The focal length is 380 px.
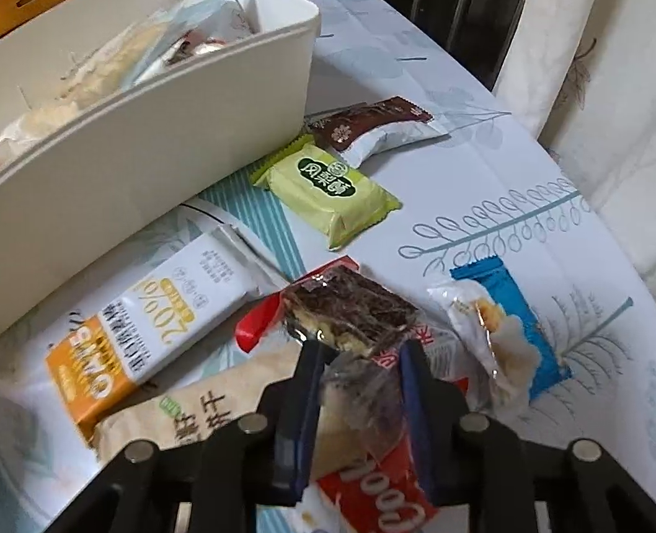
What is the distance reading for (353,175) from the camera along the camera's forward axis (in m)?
0.211

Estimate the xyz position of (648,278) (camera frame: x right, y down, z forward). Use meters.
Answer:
(0.233, 0.012, 0.204)

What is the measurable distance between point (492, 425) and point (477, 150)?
229 mm

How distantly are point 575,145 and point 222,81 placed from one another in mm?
295

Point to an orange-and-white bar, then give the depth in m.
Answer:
[149, 328], 0.158 m

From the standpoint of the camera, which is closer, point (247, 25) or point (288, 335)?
point (288, 335)

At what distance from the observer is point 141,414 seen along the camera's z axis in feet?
0.464

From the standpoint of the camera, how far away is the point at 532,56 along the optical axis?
0.742 feet

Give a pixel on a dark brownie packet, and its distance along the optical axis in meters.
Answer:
(351, 315), 0.151 meters

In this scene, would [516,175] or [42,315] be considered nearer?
[42,315]

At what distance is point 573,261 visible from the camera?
209 mm

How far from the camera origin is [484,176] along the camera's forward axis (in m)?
0.241

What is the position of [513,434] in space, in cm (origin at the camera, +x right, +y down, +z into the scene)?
(3.9, 3.7, 6.9)

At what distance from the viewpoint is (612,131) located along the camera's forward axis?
225 millimetres

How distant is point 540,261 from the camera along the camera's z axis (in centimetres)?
20.8

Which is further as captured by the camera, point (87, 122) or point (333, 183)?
point (333, 183)

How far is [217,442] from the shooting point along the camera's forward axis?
7.2 cm

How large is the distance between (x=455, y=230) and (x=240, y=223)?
127mm

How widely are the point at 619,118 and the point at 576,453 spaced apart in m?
0.279
